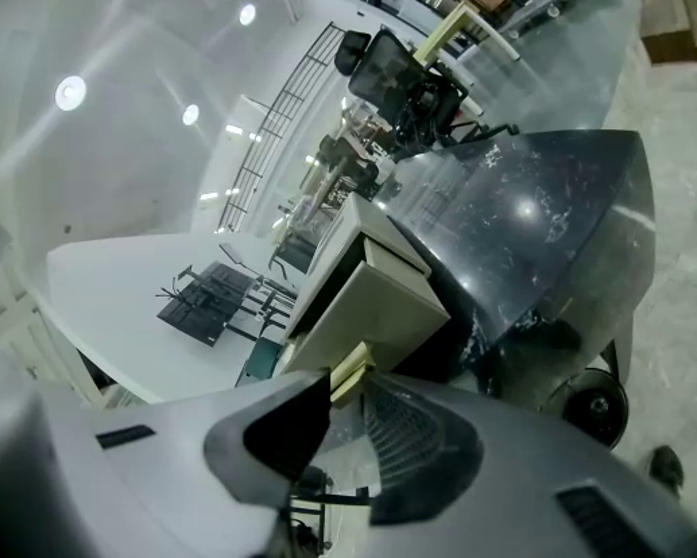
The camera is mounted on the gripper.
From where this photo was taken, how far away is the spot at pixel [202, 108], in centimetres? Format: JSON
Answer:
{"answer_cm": 357.4}
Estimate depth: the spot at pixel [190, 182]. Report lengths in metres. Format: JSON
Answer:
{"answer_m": 4.791}
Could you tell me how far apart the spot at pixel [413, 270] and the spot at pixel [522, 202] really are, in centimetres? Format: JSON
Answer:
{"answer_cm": 7.9}
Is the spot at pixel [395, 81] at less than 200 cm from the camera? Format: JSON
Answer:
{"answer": true}
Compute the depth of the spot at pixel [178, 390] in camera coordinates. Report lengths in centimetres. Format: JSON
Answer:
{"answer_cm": 134.1}
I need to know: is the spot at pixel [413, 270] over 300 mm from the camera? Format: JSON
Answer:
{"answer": false}
